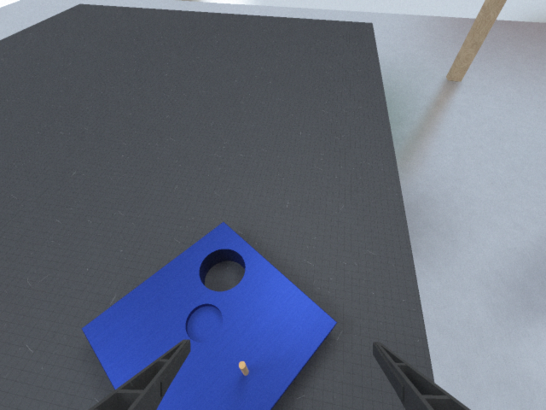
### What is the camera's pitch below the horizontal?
51°

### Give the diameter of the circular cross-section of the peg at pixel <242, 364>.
5 mm

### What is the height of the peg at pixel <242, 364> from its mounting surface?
35 mm

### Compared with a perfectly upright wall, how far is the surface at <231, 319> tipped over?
90°

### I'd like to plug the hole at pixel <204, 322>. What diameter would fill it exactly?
32 mm

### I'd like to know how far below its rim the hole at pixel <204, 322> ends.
6 mm

